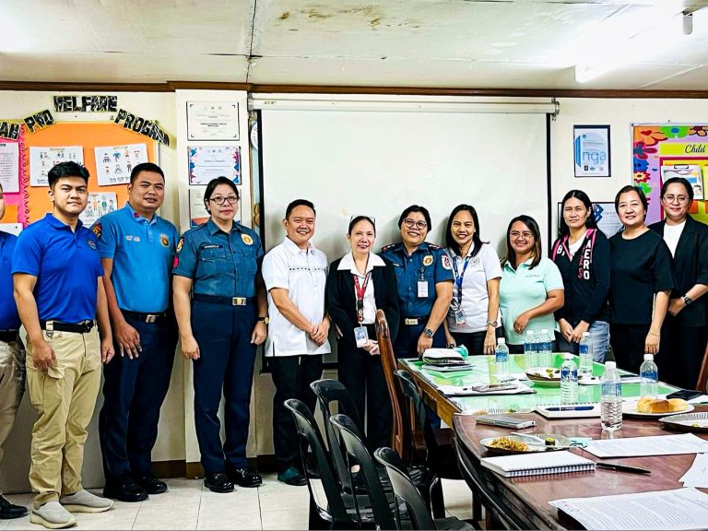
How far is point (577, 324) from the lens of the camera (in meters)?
5.32

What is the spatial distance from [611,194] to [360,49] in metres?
2.30

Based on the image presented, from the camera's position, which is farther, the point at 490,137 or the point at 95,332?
the point at 490,137

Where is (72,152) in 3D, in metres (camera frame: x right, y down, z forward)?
(-1.82, -0.73, 5.32)

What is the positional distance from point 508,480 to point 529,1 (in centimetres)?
243

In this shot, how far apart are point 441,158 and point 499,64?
0.94 meters

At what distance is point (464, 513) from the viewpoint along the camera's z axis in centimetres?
437

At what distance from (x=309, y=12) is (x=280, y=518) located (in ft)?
8.57

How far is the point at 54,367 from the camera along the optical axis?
430cm

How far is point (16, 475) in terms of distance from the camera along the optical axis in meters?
5.14

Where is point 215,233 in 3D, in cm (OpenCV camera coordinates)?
(-85, -20, 503)

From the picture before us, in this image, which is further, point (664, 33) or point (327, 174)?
point (327, 174)

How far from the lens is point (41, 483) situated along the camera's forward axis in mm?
4366

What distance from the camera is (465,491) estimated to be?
477 cm

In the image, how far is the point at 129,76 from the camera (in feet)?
16.9

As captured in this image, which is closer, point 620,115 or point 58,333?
point 58,333

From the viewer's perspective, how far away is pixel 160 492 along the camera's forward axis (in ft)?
16.3

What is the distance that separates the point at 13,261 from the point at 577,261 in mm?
3466

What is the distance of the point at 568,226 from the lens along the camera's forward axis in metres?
5.56

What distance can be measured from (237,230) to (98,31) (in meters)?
1.48

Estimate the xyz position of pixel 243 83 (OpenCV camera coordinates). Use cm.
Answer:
(-73, -120, 538)
